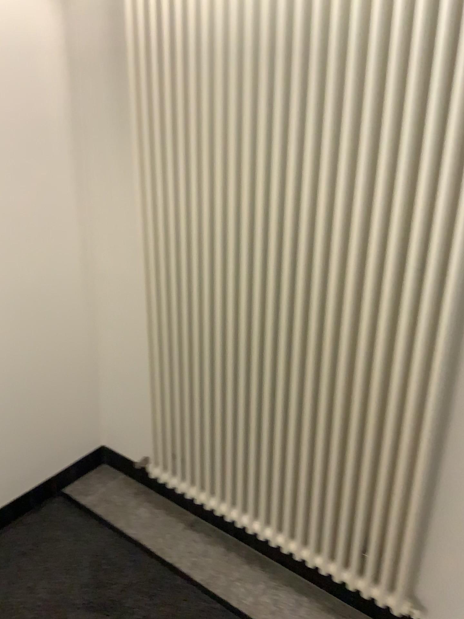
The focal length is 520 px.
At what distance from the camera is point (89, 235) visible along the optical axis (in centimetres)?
198

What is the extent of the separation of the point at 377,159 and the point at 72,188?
1208 mm

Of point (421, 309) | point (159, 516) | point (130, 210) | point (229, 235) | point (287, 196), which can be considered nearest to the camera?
point (421, 309)

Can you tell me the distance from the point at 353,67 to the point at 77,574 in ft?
5.77

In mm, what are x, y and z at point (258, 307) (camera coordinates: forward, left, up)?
(1487, -77, 6)

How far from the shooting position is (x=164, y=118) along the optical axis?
1497mm

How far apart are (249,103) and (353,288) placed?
537 mm

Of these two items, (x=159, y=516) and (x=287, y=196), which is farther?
(x=159, y=516)

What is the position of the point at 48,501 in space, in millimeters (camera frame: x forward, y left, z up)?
(2089, 739, -772)

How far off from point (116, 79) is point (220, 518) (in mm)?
1569

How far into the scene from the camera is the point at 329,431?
4.82ft

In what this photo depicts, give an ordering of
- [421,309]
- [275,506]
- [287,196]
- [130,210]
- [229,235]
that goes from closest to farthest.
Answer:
[421,309] < [287,196] < [229,235] < [275,506] < [130,210]

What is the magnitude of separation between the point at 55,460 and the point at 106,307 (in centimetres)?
67

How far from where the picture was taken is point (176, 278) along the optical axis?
5.41 ft

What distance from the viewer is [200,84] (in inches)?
54.5

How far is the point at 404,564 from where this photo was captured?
1.45 meters

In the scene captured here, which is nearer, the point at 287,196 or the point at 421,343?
the point at 421,343

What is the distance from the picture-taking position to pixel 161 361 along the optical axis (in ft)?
5.91

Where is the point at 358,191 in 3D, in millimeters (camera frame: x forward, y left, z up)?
(1201, -294, 275)

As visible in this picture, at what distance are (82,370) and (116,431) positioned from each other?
310mm

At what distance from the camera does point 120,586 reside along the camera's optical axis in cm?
173

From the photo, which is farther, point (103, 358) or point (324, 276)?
point (103, 358)

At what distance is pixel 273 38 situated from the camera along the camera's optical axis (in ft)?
4.01
